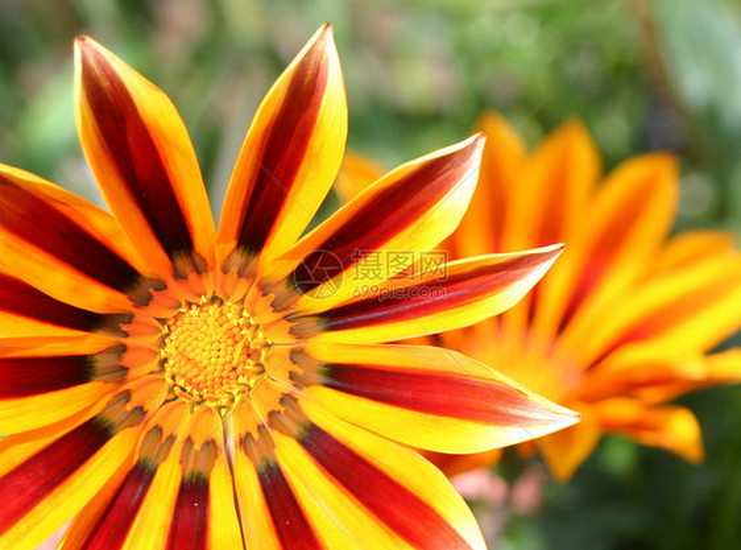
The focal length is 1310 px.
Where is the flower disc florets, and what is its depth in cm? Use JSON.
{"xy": [212, 352], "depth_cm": 15.3}
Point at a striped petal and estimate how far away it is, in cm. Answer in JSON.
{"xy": [421, 396], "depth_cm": 14.7}
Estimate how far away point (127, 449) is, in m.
0.151
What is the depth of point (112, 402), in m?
0.154
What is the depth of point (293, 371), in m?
0.155
